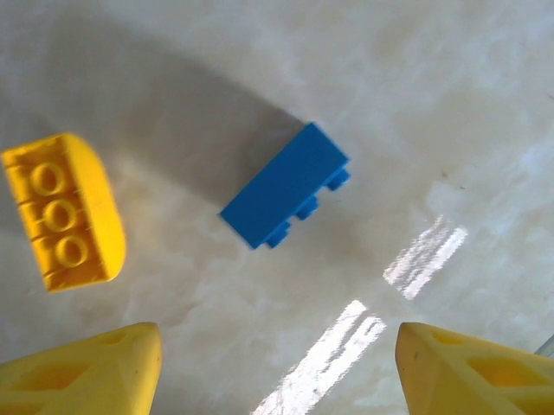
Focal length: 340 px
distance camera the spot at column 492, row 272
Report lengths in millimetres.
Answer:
I'd say 148 millimetres.
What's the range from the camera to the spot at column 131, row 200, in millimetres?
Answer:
Roughly 162 millimetres.
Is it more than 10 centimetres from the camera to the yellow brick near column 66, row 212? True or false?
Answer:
true
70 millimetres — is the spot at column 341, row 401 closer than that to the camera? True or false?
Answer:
false
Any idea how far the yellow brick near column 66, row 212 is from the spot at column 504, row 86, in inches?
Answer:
Roughly 7.5 inches.
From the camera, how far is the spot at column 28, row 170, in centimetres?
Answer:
Maybe 14.5 centimetres.
